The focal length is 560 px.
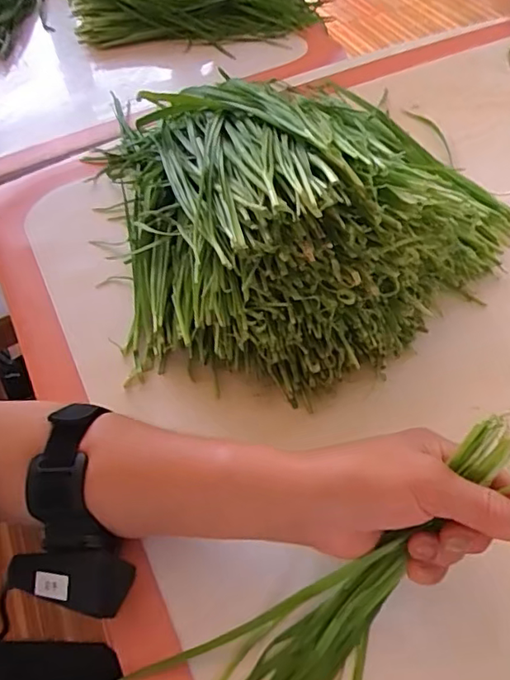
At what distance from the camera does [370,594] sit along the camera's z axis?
0.316m

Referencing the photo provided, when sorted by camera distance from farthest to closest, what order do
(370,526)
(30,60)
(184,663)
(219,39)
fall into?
(30,60) > (219,39) > (184,663) > (370,526)

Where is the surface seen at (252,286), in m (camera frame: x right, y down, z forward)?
(-0.002, -0.036, 0.377)

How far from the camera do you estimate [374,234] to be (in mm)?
368

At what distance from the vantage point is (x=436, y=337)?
43.5 centimetres

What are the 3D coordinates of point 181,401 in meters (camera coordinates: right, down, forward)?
(-0.053, 0.045, 0.417)

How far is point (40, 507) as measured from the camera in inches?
12.71

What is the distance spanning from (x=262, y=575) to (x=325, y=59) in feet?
1.961

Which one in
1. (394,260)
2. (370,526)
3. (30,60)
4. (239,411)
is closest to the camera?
(370,526)

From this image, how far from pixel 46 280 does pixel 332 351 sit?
10.53 inches

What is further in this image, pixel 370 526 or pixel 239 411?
pixel 239 411

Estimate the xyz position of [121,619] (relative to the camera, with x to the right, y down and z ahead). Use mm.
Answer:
(-76, 158, 332)

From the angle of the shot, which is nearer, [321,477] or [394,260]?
[321,477]

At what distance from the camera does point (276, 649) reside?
32.2cm

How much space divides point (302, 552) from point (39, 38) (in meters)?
0.751

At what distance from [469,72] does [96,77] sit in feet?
1.590

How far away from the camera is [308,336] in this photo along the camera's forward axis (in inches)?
15.06

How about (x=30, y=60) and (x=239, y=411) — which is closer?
(x=239, y=411)

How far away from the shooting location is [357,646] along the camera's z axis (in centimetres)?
32.0

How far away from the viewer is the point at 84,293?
0.487 meters

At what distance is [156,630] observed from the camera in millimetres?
329

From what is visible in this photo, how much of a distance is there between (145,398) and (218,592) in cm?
14.4

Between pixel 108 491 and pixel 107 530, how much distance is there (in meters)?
0.024
